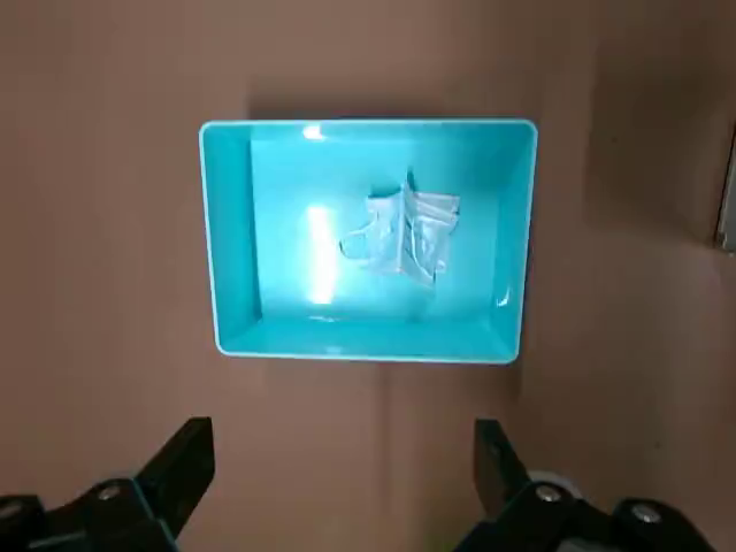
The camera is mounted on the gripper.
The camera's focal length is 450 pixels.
Along the tool's pointing axis, how far past the tip is the blue box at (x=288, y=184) (cm)?
39.4 centimeters
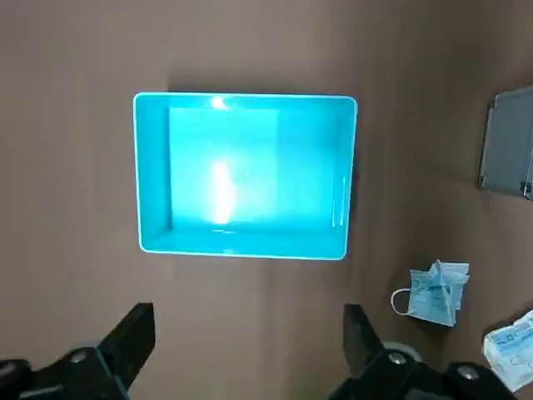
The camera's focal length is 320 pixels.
Along the tool's pointing axis, how far past the tip is the blue box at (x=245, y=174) (cm)?
42.8 centimeters
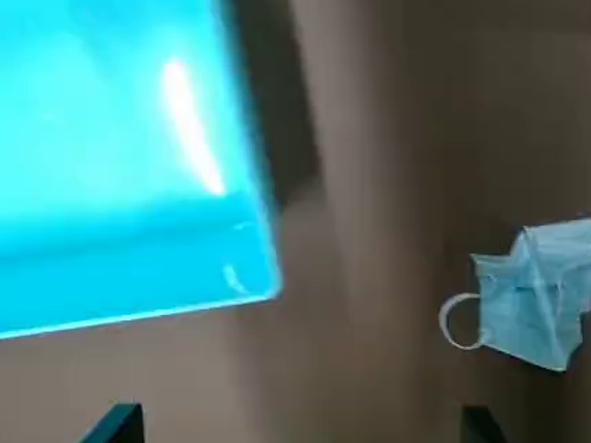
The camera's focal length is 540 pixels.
Along the tool's pointing axis, how far past the tip is the blue box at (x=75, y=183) (cm)?
26.1 centimeters
